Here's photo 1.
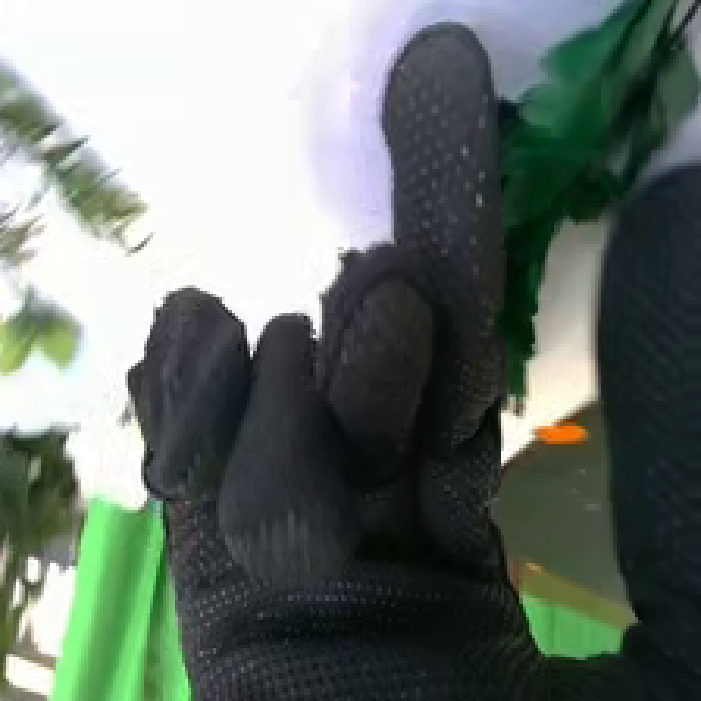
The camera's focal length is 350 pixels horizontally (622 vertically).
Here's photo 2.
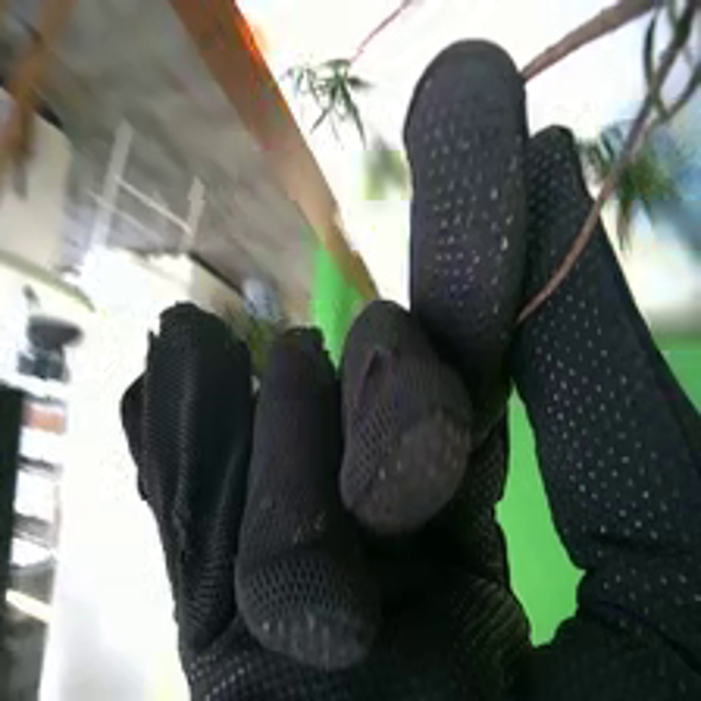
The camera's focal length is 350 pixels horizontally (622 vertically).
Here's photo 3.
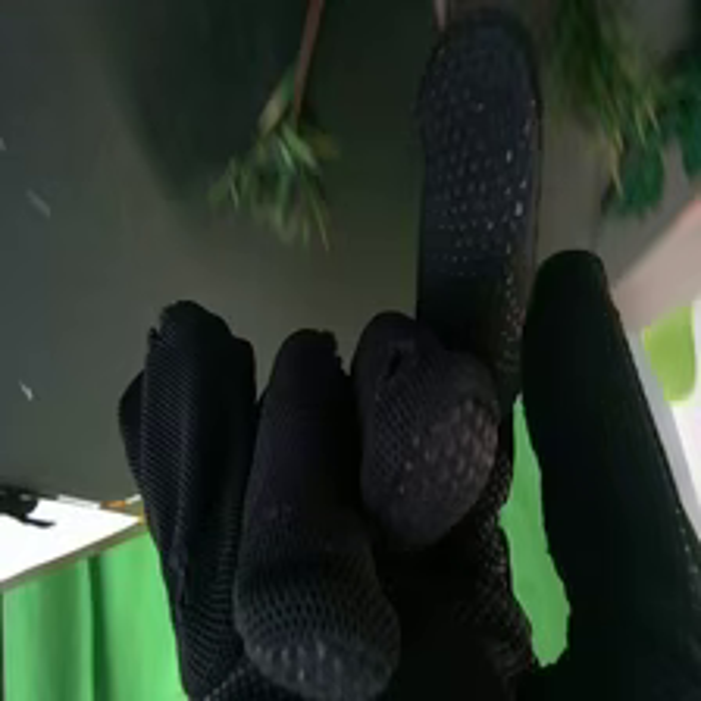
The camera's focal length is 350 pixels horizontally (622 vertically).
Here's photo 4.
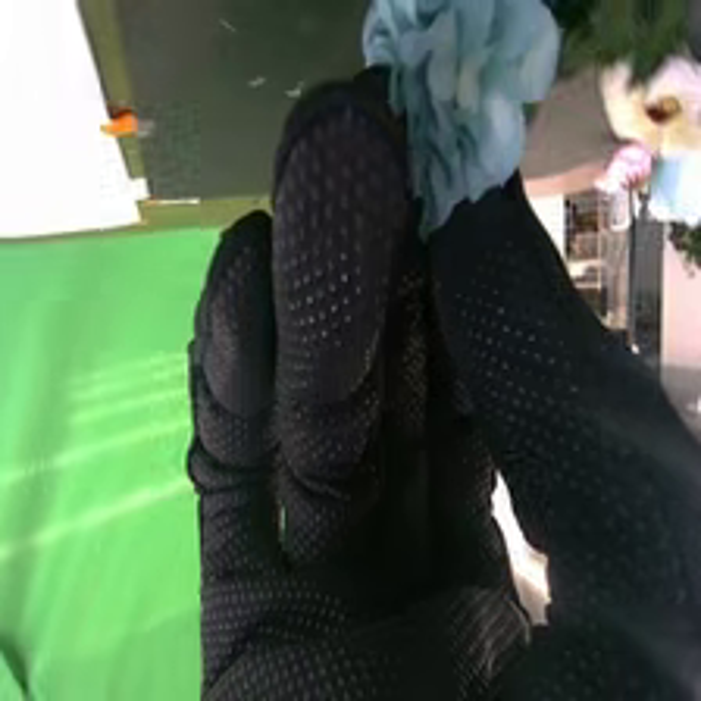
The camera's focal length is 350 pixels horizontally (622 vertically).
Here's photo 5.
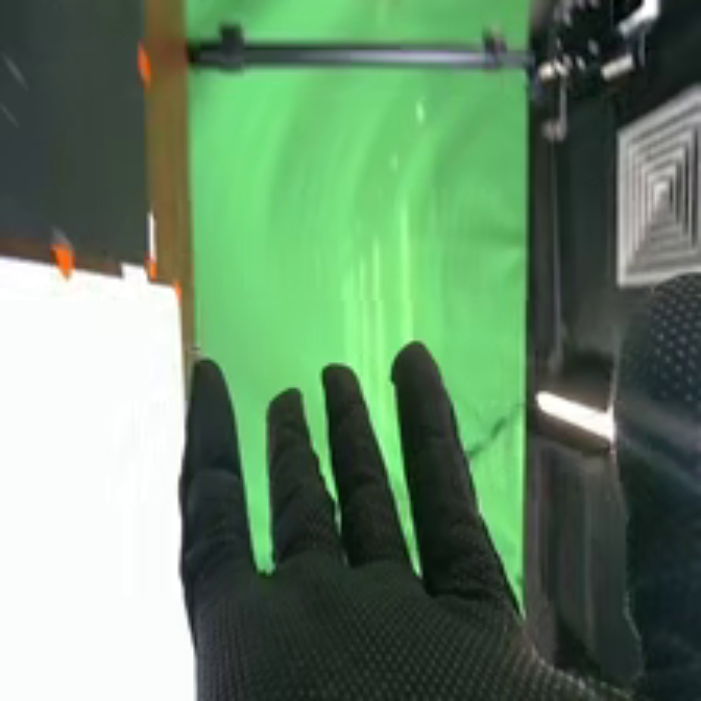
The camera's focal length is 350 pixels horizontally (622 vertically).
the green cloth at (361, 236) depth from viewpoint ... 1278 mm
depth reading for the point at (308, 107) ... 1230 mm
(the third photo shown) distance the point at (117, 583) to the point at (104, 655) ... 123 mm
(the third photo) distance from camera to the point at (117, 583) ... 1171 mm
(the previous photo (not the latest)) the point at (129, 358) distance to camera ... 1056 mm
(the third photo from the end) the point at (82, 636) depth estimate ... 1114 mm
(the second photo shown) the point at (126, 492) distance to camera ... 2739 mm
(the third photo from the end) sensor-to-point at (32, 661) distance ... 1069 mm
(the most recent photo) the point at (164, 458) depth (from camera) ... 357 mm
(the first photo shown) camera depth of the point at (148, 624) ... 1140 mm
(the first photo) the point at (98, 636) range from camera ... 1106 mm
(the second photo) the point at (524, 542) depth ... 1122 mm
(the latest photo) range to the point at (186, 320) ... 424 mm
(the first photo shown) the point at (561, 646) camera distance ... 1204 mm
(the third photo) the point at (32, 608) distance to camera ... 1088 mm
